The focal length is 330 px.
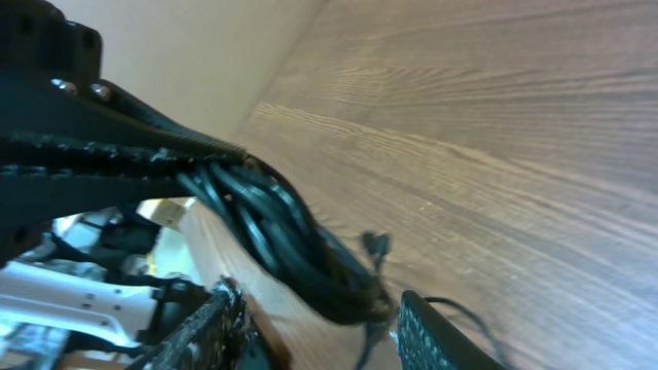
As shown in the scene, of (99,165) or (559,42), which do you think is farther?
(559,42)

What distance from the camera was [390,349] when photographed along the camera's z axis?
354mm

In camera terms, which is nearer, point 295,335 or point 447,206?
point 447,206

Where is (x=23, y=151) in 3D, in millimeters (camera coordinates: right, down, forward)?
(-92, -10, 100)

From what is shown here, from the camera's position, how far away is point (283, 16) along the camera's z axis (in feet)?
3.162

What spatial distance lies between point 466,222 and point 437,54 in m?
0.303

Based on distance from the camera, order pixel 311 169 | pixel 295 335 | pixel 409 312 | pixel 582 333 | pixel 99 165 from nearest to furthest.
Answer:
1. pixel 409 312
2. pixel 99 165
3. pixel 582 333
4. pixel 295 335
5. pixel 311 169

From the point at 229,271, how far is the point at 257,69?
0.599 meters

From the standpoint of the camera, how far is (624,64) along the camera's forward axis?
333mm

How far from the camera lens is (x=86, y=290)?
357mm

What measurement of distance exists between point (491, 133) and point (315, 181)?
29.9 cm

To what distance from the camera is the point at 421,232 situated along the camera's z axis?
0.398 meters

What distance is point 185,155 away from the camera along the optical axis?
11.6 centimetres

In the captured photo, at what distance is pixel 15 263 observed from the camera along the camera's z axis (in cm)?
32.9

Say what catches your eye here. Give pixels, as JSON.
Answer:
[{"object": "cables", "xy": [298, 252]}]

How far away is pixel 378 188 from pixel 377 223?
0.056m

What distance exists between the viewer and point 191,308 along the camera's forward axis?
0.412 meters

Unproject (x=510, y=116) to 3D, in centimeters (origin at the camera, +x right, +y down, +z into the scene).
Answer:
(21.7, -7.8, 39.2)
